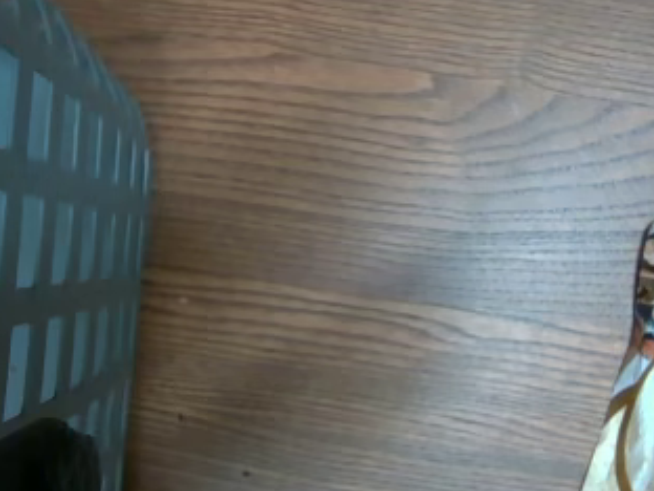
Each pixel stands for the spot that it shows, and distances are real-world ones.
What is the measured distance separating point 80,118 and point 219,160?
13.2 centimetres

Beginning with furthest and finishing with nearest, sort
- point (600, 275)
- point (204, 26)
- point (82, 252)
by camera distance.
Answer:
point (204, 26) > point (600, 275) > point (82, 252)

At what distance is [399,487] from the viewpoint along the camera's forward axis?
0.355 m

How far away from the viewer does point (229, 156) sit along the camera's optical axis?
367 mm

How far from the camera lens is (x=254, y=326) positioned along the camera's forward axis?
364mm

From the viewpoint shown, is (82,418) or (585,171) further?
(585,171)

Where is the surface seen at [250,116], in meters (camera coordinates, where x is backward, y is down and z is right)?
(-0.367, -0.069, -0.039)

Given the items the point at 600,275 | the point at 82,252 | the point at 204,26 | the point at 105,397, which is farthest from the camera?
the point at 204,26

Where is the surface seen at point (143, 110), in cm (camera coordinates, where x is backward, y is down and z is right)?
(-37.1, -7.2, -9.5)

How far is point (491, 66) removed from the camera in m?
0.355

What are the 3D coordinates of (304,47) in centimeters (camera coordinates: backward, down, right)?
(-36.5, -10.6, -1.1)

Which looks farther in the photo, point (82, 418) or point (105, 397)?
point (105, 397)

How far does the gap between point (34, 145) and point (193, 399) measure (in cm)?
19.7

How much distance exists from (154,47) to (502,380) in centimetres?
25.5

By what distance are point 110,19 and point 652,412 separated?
34.9cm

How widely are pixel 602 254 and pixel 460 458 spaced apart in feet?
0.428

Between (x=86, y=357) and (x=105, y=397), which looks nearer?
(x=86, y=357)

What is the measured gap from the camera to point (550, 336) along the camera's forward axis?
1.145 ft

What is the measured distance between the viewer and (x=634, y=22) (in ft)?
1.143

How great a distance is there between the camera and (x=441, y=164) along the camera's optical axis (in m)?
0.357

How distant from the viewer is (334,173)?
1.187ft

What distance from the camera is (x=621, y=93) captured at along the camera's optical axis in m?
0.348

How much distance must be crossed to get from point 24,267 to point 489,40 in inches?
10.19
